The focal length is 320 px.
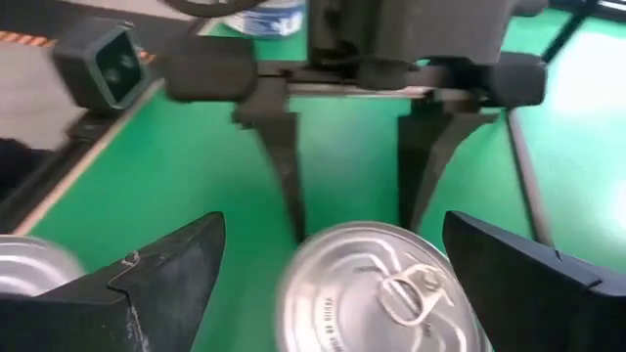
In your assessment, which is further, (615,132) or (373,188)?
(615,132)

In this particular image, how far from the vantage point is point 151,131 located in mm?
221

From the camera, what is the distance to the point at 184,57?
132 millimetres

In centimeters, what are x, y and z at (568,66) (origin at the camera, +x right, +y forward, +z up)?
(30.6, 37.4, 13.2)

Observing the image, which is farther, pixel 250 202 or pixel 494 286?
pixel 250 202

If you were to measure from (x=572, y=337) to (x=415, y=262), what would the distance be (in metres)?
0.085

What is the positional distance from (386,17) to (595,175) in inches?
10.28

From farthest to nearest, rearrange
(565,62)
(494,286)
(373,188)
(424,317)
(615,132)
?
(565,62), (615,132), (373,188), (424,317), (494,286)

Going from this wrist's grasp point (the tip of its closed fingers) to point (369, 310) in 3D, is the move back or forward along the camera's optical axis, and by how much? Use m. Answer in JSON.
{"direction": "forward", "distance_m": 0.025}

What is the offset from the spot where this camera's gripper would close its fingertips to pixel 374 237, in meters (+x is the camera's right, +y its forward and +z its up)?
(0.018, 0.040, -0.010)

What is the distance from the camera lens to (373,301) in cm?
13.6

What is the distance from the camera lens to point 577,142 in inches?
10.96

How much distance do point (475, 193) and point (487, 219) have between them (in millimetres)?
22

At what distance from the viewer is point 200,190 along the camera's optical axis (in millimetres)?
196

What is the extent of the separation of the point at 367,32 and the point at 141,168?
0.163 metres

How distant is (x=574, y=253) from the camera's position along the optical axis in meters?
0.202

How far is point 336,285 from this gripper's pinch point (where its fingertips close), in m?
0.041

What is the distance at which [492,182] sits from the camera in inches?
9.19

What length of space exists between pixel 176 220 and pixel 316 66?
0.378 feet

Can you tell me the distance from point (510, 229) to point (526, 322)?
157 mm

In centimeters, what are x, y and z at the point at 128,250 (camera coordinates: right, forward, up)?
(-9.7, 16.6, -3.9)

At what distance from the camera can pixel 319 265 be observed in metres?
0.142

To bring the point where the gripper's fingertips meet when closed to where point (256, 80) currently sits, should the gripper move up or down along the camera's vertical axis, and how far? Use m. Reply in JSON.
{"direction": "up", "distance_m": 0.062}

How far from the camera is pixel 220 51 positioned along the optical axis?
0.449 ft

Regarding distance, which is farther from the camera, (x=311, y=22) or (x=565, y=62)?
(x=565, y=62)

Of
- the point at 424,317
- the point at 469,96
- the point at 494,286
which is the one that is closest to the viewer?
the point at 494,286

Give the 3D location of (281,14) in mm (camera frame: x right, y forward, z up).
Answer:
(-30, 303, 156)
